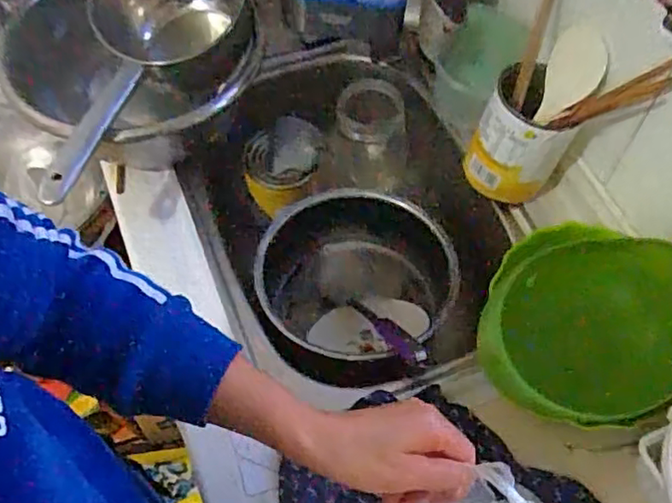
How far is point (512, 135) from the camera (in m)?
0.624
